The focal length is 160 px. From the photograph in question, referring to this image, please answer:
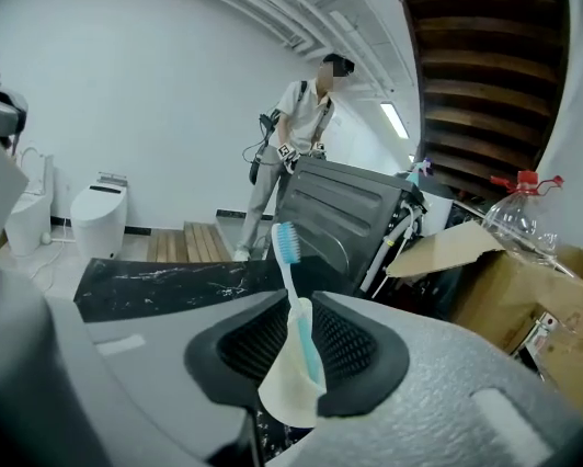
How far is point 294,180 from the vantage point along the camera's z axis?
73.6 centimetres

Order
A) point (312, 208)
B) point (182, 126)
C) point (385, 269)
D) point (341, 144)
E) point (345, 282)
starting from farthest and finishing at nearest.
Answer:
point (341, 144)
point (182, 126)
point (312, 208)
point (385, 269)
point (345, 282)

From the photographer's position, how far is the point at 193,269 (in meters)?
0.26

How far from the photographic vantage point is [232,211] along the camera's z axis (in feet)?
6.29

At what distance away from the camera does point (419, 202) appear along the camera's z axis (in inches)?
19.14

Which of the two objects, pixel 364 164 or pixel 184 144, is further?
pixel 364 164

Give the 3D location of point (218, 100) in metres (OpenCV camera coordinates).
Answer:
(-0.742, -1.277, 1.252)

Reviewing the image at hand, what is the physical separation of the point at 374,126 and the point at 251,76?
7.439 feet

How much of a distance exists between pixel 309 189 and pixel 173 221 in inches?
65.28

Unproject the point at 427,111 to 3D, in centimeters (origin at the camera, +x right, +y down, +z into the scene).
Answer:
(127.2, -110.0, 100.0)

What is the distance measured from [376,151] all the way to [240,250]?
300.1cm

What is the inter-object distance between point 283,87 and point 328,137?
94.4 cm

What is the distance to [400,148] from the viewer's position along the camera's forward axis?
304.5cm

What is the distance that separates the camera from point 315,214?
0.64 metres

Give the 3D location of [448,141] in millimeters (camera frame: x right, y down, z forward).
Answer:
(1515, -833, 1051)

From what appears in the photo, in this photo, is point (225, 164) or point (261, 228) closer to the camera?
point (225, 164)

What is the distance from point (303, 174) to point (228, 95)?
4.650ft

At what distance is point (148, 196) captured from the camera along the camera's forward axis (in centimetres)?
136.2

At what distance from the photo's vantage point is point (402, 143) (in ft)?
9.79

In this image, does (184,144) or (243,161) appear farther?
(243,161)

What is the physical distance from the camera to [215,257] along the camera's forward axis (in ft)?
4.50

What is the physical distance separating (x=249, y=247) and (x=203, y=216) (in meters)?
0.87

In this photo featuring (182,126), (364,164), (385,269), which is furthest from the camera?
(364,164)
